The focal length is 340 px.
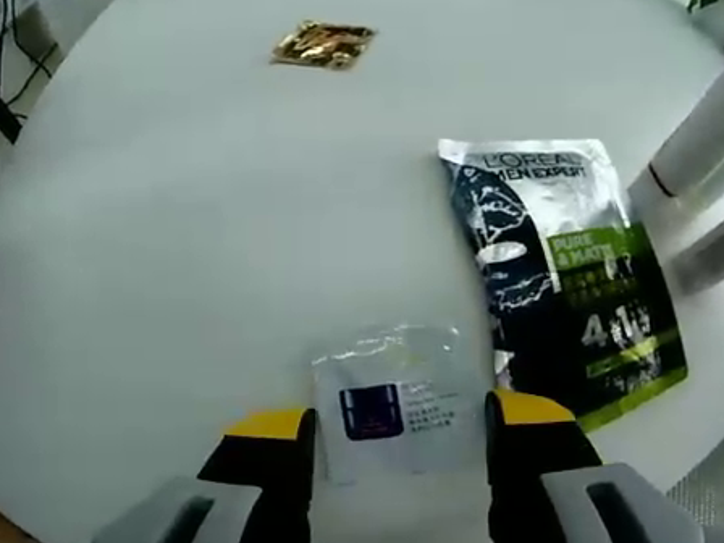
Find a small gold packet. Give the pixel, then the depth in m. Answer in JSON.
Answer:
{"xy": [324, 44], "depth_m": 0.212}

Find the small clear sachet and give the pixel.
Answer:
(390,403)

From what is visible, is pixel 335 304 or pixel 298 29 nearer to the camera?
pixel 335 304

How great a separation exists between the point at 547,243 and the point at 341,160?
0.367 feet

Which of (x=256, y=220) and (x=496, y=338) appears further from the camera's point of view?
(x=256, y=220)

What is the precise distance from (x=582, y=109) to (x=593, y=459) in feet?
0.751

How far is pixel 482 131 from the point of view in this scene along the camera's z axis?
0.578 ft

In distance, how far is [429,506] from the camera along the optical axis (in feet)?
0.371

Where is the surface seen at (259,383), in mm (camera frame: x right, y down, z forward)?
(-43, 47, 134)

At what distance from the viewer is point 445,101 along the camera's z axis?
18.6 cm

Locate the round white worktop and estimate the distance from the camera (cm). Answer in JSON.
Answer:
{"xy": [188, 257], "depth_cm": 15.6}

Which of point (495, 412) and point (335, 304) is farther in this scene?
point (335, 304)

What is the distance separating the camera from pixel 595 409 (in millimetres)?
119

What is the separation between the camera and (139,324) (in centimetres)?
14.4

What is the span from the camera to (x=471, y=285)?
144 millimetres

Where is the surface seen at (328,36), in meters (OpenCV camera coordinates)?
(-0.029, -0.178, 0.217)

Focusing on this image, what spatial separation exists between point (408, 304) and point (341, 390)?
4.5 centimetres

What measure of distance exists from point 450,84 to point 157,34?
0.314 m

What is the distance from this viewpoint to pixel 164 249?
6.22 inches

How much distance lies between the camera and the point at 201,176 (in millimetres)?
173
